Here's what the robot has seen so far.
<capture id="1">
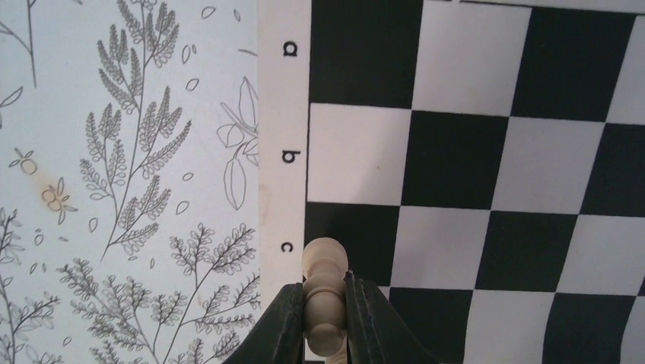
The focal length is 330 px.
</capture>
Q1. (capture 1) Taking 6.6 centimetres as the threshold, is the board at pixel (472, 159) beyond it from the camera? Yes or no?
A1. yes

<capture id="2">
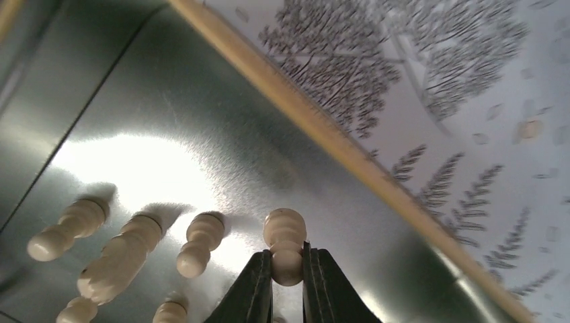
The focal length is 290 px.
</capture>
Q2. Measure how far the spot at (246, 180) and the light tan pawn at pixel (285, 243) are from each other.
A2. 4.5 centimetres

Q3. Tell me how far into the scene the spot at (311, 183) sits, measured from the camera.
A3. 12.8 centimetres

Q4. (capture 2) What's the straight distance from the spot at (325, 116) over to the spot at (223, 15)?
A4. 5.6 centimetres

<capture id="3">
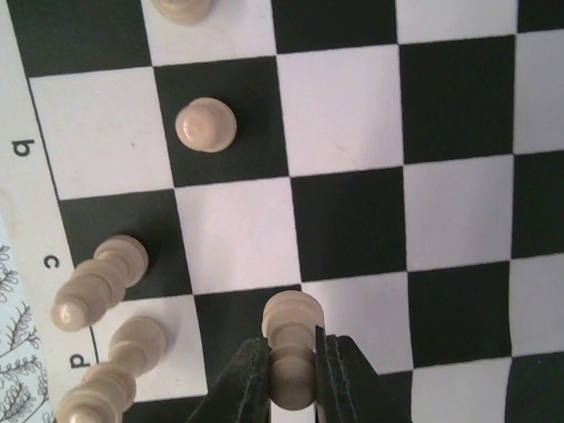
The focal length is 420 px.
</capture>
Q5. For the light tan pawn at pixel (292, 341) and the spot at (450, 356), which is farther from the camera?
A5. the spot at (450, 356)

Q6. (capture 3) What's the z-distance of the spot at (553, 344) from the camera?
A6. 15.2 centimetres

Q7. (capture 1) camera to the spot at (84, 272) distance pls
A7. 13.5 centimetres

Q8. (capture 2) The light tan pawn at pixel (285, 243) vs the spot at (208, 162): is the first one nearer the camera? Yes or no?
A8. yes

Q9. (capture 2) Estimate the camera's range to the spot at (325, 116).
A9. 12.1 centimetres

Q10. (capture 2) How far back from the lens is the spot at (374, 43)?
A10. 11.2 centimetres

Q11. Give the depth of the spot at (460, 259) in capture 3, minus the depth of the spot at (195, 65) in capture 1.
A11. 2.9 centimetres

